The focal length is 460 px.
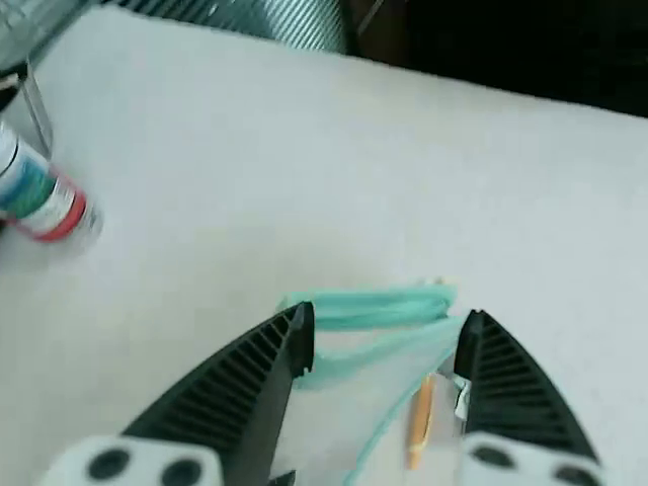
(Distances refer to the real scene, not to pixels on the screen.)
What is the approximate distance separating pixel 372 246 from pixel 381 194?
0.055m

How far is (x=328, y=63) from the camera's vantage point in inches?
20.63

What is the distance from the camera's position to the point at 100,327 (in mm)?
430

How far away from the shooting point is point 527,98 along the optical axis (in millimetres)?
456

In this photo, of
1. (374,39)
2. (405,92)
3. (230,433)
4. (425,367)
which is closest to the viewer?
(230,433)

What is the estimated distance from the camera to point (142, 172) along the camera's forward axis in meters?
0.504

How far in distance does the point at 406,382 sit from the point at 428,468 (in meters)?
0.062

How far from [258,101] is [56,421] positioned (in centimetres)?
37.3

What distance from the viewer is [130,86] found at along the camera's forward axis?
0.566m

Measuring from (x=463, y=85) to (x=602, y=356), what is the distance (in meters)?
0.290

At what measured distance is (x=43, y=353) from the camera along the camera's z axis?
427 millimetres

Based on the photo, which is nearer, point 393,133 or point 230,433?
point 230,433

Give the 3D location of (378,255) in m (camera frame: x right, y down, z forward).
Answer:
(0.040, 0.011, 0.415)

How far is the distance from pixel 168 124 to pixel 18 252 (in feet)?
0.690

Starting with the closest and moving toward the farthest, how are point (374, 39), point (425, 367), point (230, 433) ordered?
point (230, 433)
point (425, 367)
point (374, 39)

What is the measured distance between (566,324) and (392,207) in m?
0.177

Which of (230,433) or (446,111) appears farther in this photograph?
(446,111)

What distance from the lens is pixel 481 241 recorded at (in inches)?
15.94

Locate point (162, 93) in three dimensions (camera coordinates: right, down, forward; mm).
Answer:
(-206, -180, 550)

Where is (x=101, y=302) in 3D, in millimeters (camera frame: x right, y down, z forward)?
(-224, 57, 442)

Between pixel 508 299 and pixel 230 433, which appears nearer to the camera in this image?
pixel 230 433

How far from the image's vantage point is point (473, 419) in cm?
8.6

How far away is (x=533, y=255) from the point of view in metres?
0.392
